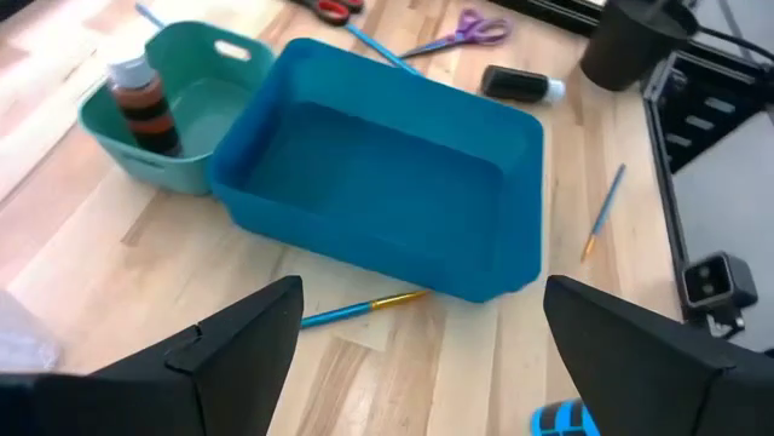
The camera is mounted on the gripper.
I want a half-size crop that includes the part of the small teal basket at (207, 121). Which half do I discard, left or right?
Right
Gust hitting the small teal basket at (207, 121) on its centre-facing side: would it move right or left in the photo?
Left
